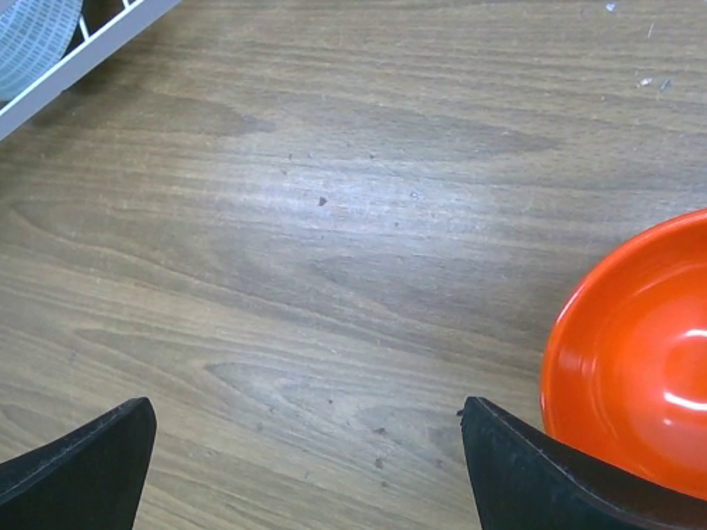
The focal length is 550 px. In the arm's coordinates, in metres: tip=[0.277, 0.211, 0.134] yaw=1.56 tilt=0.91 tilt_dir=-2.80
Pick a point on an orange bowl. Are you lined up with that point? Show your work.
Orange bowl: at (655, 386)
Where the gripper would land if lowered straight down: (417, 371)
Gap right in the image ≈ 0.094 m
Gap up in the image ≈ -0.001 m
Image right, in the arm's axes = (cos(yaw), sin(yaw)) = (cos(1.56), sin(1.56)) = (0.011, 1.000)
Image up, in the arm's axes = (-sin(yaw), cos(yaw)) = (-1.000, 0.011)
Move = gap right × image right + gap up × image up = 0.094 × (0.011, 1.000) + (-0.001) × (-1.000, 0.011) = (0.002, 0.094) m
Goal = tip + move = (0.277, 0.211) + (0.002, 0.094) = (0.279, 0.305) m
Length of the move = √(0.002² + 0.094²) = 0.094 m
Lined up (within 0.02 m)? 0.094 ≥ 0.02, so no
